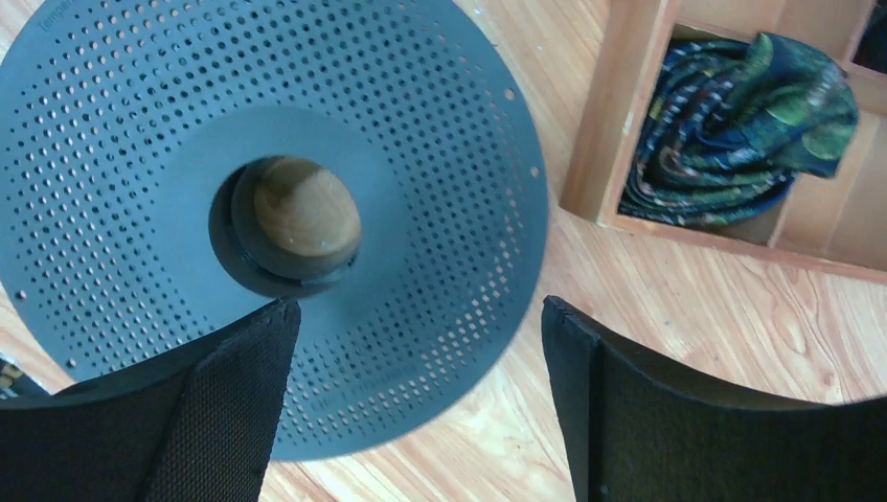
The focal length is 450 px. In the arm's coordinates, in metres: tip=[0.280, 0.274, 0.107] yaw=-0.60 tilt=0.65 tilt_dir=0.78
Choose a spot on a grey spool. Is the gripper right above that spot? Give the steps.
Grey spool: at (164, 89)
Spot straight below the gripper: (414, 282)
Gap right in the image ≈ -0.084 m
Gap up in the image ≈ 0.071 m
Image right, in the arm's axes = (cos(yaw), sin(yaw)) = (cos(-0.60), sin(-0.60)) = (0.825, -0.565)
Image up, in the arm's axes = (-sin(yaw), cos(yaw)) = (0.565, 0.825)
Move = gap right × image right + gap up × image up = -0.084 × (0.825, -0.565) + 0.071 × (0.565, 0.825) = (-0.029, 0.106) m
New position = tip + move = (0.280, 0.274) + (-0.029, 0.106) = (0.251, 0.380) m
Distance to move = √((-0.029)² + 0.106²) = 0.110 m
Lined up (within 0.02 m)? 0.110 ≥ 0.02, so no
